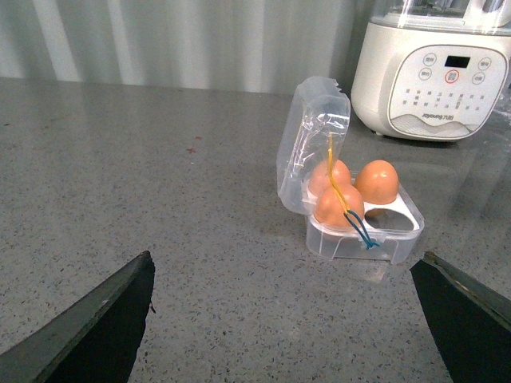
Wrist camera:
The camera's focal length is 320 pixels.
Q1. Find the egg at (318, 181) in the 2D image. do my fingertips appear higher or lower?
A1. In the 2D image, the fingertips appear lower than the egg at (318, 181).

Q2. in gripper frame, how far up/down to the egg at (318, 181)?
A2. The up/down move of the end effector in its own frame that lines it up with the egg at (318, 181) is 4.3 cm down.

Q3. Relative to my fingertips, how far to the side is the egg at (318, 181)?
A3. 4.0 cm to the right to line up with the egg at (318, 181).

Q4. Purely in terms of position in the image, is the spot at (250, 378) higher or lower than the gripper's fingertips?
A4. In the image, the spot at (250, 378) appears lower than the gripper's fingertips.

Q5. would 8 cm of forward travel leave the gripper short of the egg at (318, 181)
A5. yes

